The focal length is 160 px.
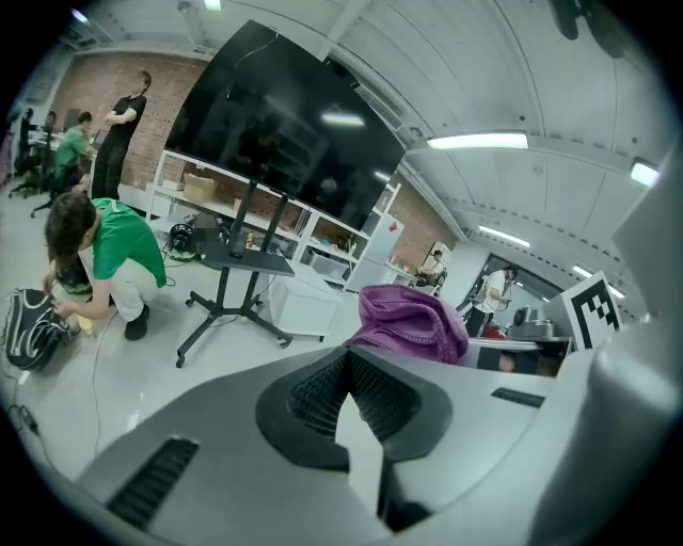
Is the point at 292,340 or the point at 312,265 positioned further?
the point at 312,265

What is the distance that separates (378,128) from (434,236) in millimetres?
4140

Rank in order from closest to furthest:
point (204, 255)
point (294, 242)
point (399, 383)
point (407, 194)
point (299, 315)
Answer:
point (399, 383) → point (299, 315) → point (204, 255) → point (294, 242) → point (407, 194)

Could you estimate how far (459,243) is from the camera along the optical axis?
4.86 metres

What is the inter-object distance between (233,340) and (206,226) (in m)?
1.41

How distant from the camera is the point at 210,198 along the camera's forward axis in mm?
1491

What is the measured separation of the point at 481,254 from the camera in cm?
432.9

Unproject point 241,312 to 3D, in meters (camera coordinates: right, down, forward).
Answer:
(-0.770, 0.331, 1.081)

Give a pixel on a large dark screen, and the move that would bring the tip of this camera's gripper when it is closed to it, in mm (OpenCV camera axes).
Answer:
(283, 140), offset (-297, -675, 516)

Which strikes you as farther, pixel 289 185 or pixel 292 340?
pixel 292 340

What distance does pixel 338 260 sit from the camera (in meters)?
2.66

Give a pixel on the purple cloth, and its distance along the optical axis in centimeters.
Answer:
(411, 324), 11.7 centimeters

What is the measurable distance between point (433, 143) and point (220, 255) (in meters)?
2.54

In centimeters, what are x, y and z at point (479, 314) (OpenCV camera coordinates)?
(198.9, 65.6, 190.7)

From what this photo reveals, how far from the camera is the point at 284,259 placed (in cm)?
103.9

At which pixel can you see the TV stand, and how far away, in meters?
[237, 287], 1.454 meters

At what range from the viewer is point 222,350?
82.3 centimetres

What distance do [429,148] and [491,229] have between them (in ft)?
8.08

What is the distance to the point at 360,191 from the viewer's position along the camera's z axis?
3.318 feet

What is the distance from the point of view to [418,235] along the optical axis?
3899 millimetres
